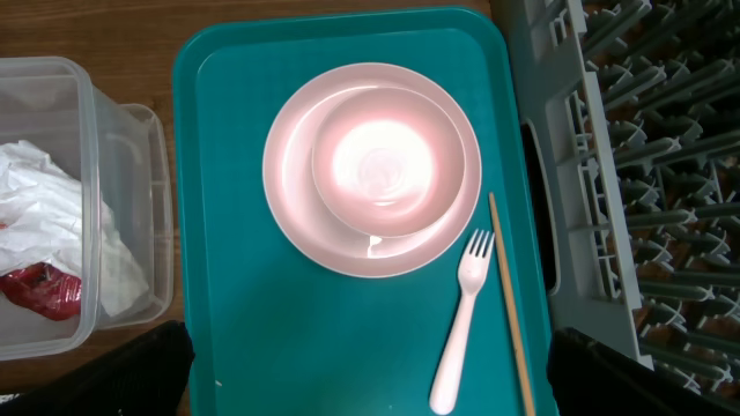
If the gripper moved sideways into the chopstick near (525, 386), which side of the gripper, right or left, would trail behind the contact, as the camera sees it?
=> Left
Would a sideways shift to the camera's right take the gripper away from or toward the white fork near (479, 250)?
=> Toward
